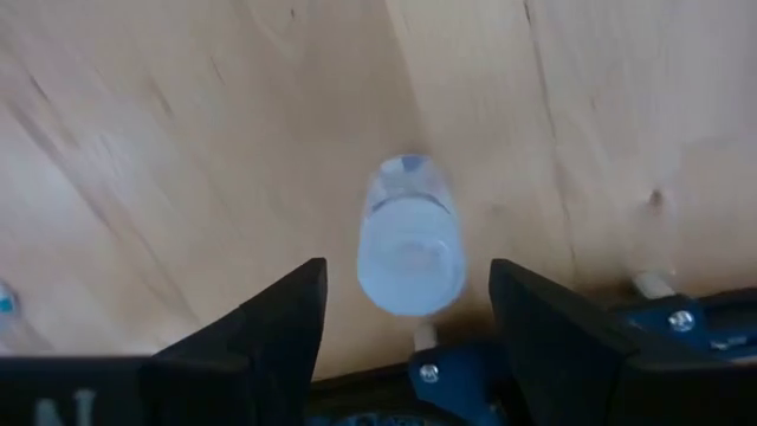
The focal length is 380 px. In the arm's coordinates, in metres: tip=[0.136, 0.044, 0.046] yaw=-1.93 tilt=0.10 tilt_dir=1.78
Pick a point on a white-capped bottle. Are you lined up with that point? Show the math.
White-capped bottle: at (409, 241)
Where the gripper would land: (412, 272)
Error right in the picture: about -0.001 m
Error up in the picture: about 0.010 m
Picture right, in the arm's axes = (cos(yaw), sin(yaw)) = (cos(-1.93), sin(-1.93)) = (-0.352, -0.936)
Picture up, in the arm's axes = (-sin(yaw), cos(yaw)) = (0.936, -0.352)
Move = error right * picture right + error up * picture up = -0.001 * (-0.352, -0.936) + 0.010 * (0.936, -0.352) = (0.010, -0.003) m
New position = tip + move = (0.136, 0.044) + (0.010, -0.003) = (0.146, 0.041) m
Distance to move = sqrt(0.010^2 + (-0.003)^2) = 0.010 m
Lined up (within 0.02 m)? 0.010 < 0.02, so yes
